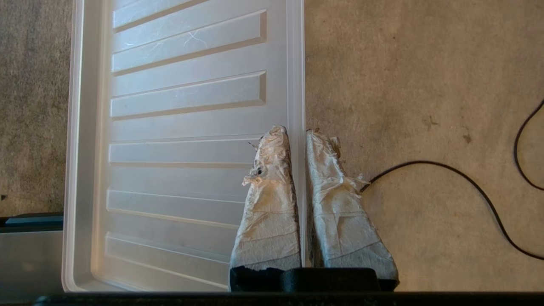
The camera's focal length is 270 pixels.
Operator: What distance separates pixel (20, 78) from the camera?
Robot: 56.3 centimetres.
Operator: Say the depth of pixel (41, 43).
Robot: 55.7 centimetres.
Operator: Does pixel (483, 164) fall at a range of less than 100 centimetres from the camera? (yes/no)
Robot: Yes.
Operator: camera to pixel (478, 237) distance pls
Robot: 57.5 centimetres.
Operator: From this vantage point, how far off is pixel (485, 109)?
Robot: 55.0 centimetres.
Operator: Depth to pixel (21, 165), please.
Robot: 57.6 centimetres.
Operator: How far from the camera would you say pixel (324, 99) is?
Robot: 55.4 centimetres.
